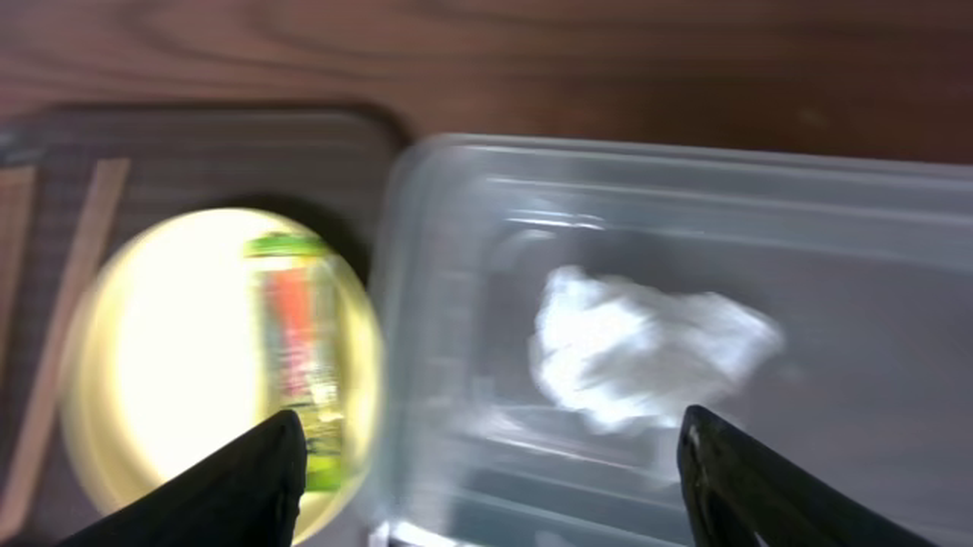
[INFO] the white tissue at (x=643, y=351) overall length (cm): 9.9
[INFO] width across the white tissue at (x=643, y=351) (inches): 2.4
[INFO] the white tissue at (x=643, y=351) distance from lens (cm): 22.1
